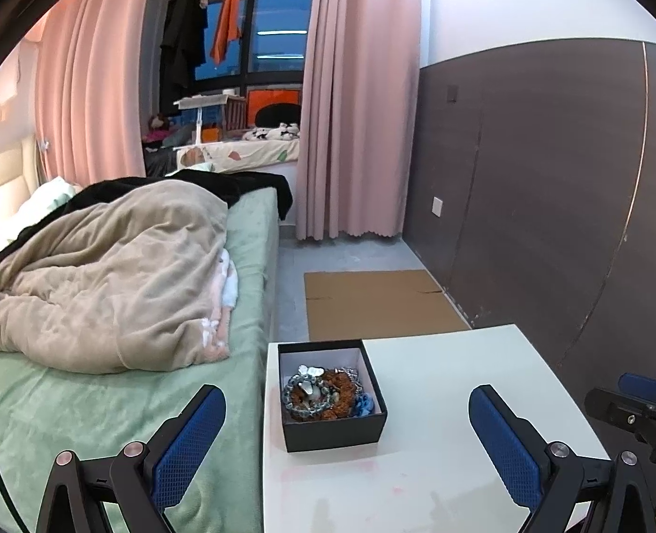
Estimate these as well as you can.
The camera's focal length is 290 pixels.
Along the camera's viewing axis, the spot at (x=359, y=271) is 1.53 m out.
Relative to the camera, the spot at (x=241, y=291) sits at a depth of 0.56 m.
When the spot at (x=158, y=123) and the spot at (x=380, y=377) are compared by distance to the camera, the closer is the spot at (x=380, y=377).
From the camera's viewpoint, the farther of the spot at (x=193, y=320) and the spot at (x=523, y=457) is the spot at (x=193, y=320).
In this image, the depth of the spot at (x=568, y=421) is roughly 0.26 m.
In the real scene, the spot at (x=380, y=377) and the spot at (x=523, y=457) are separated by 0.33 m, point to point.
